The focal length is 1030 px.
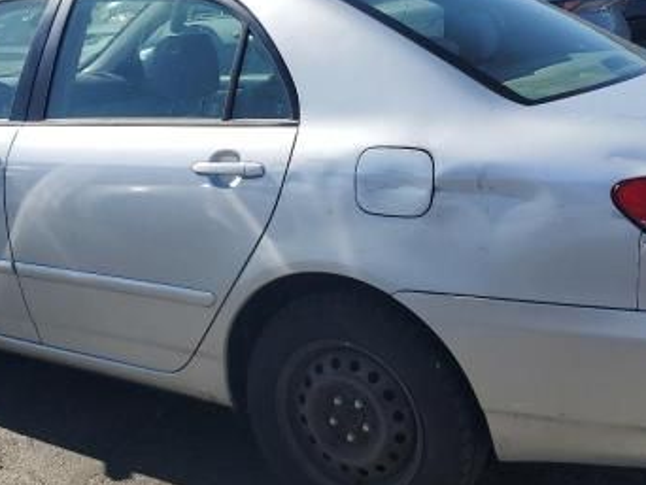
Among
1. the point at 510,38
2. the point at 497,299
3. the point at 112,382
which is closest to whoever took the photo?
the point at 497,299

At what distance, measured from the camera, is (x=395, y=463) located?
2966 mm

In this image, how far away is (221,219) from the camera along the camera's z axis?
3038mm

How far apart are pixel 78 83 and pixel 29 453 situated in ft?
4.48

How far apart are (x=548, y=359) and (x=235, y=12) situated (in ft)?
4.79

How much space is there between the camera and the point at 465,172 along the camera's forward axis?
266cm

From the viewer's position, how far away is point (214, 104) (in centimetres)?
322

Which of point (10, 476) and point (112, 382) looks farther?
point (112, 382)

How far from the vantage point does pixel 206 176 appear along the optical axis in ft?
10.1

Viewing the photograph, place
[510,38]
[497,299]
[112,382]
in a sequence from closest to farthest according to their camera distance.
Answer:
[497,299] → [510,38] → [112,382]

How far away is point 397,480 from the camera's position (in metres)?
2.99

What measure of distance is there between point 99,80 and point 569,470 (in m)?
2.08

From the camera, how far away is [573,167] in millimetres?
2563

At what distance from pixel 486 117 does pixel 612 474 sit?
138 cm

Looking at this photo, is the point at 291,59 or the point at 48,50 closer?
the point at 291,59

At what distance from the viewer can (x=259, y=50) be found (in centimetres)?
314

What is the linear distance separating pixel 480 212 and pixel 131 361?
4.62 ft

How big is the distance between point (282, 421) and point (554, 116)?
1.22 metres

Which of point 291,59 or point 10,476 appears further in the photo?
point 10,476

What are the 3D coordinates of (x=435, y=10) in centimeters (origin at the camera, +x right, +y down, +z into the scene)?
(36, -75, 332)

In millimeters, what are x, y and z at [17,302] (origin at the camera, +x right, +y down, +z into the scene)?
(-1095, 217, 3645)

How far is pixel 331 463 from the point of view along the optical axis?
10.2 ft

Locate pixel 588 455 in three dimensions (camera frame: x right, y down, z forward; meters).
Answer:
(0.69, 0.56, 2.74)
